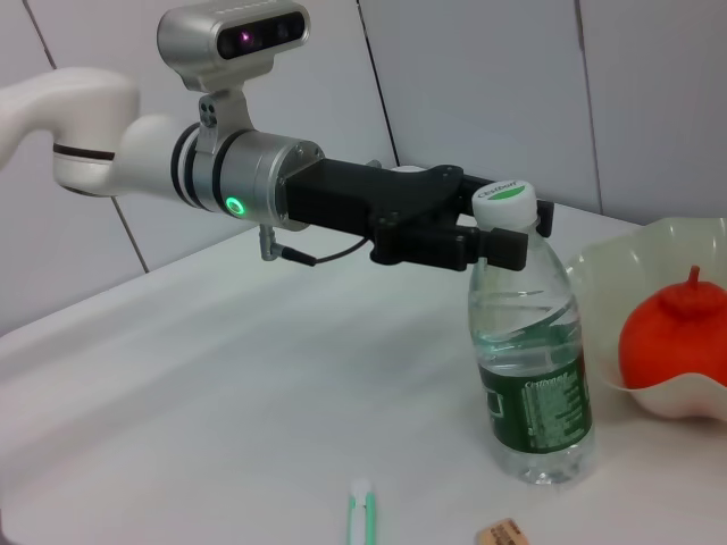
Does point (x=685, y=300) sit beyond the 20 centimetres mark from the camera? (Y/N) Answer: Y
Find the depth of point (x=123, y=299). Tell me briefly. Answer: Approximately 82.6 centimetres.
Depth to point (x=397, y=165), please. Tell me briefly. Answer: About 103.5 centimetres.
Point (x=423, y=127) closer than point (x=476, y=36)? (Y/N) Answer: N
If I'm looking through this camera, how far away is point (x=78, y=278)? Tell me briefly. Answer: 84.6 centimetres, roughly.
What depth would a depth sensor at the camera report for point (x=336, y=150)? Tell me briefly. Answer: Looks like 97.7 centimetres.
